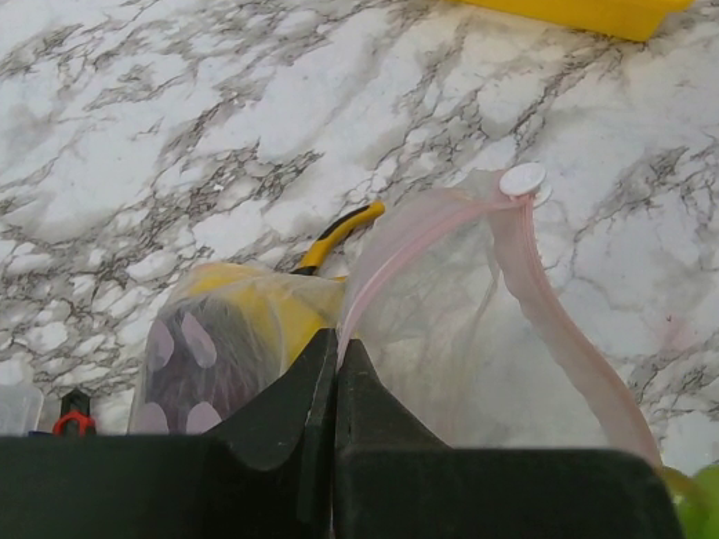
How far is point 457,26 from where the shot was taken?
50.7cm

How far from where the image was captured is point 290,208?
1.454 ft

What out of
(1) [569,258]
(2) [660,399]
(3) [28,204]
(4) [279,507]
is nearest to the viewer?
(4) [279,507]

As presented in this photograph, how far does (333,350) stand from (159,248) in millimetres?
344

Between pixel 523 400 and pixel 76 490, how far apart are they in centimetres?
38.7

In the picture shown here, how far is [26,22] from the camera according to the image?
1.713 feet

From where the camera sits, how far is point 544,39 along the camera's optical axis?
50.0cm

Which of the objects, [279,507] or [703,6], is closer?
[279,507]

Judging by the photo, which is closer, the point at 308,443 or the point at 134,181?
the point at 308,443

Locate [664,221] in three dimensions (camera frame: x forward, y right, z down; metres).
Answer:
(0.432, 0.245, -0.039)

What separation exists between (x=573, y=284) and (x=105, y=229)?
375 mm

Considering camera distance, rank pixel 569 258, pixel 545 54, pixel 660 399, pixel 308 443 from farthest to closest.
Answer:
pixel 545 54 > pixel 569 258 > pixel 660 399 > pixel 308 443

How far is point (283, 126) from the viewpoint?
47.2 centimetres

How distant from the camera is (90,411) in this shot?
15.25 inches

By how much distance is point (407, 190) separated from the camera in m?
0.45

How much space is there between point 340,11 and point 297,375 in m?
0.49

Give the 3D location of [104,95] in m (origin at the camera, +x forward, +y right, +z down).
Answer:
(0.489, -0.231, -0.157)

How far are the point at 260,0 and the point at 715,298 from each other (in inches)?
18.81

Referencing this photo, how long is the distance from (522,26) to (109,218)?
0.41 metres

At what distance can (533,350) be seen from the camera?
0.40 metres

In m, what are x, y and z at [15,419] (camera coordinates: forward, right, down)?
(0.342, -0.221, 0.097)

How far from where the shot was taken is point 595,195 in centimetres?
44.2

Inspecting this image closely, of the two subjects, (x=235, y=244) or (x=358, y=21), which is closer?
(x=235, y=244)
